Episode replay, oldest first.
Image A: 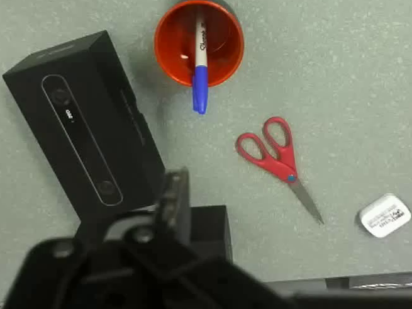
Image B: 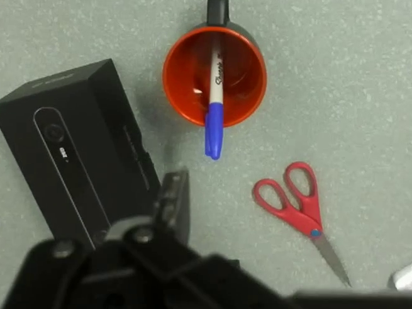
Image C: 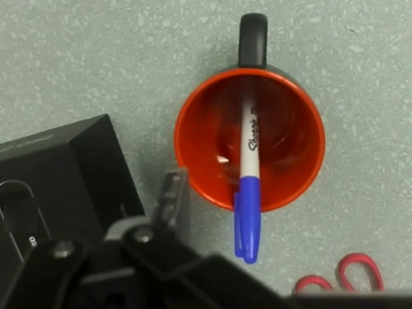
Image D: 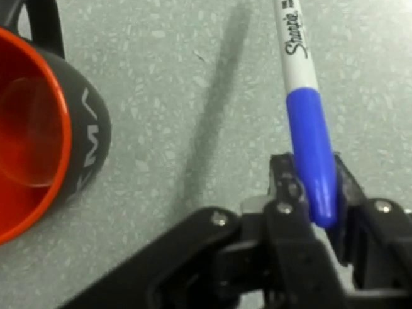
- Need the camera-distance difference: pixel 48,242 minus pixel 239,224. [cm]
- About 14.3 centimeters.
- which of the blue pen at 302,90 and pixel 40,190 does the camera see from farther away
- Pixel 40,190.
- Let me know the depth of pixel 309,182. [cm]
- About 14.7 centimeters.
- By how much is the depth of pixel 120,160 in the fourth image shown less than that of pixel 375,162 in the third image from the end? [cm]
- 23.6 centimeters.
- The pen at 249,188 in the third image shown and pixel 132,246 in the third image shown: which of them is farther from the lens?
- The pen at 249,188 in the third image shown.
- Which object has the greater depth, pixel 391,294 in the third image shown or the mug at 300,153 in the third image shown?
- The mug at 300,153 in the third image shown.
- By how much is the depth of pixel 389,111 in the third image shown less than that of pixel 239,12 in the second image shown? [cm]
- 10.8 centimeters.
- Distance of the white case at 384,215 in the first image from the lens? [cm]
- About 61.6 centimeters.
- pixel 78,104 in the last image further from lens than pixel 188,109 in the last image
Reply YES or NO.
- NO.
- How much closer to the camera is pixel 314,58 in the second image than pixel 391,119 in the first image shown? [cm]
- 11.0 centimeters.
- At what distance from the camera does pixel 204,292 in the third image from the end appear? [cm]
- About 8.9 centimeters.
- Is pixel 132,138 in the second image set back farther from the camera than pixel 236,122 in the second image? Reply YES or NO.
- YES.
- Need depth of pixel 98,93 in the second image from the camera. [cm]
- About 42.5 centimeters.
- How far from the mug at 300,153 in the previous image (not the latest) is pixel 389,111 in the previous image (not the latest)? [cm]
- About 8.7 centimeters.
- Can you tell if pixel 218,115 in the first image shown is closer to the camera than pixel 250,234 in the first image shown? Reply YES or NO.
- YES.
